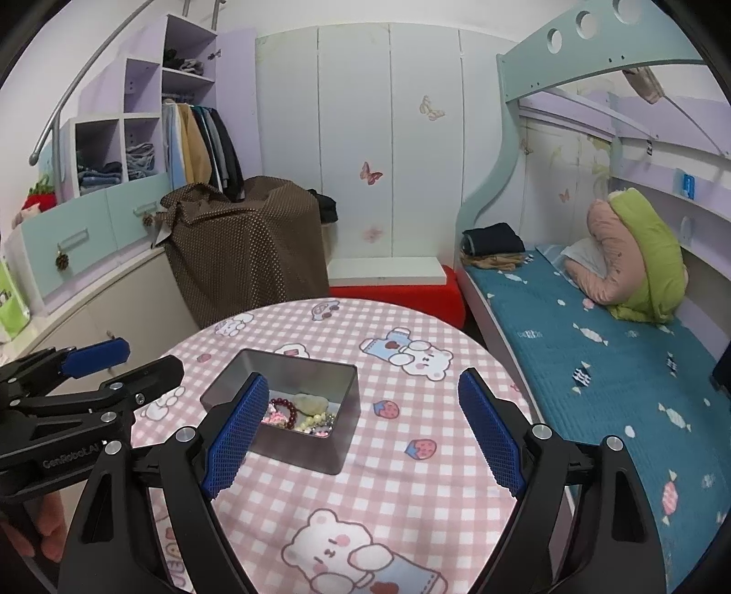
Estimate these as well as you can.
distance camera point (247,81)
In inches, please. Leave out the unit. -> 45.0
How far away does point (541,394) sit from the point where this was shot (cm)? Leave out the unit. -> 63.3
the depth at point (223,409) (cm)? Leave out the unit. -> 8.6
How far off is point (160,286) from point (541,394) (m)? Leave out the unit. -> 1.326
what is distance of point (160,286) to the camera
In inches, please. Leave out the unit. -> 34.8
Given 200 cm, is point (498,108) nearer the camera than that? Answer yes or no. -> yes
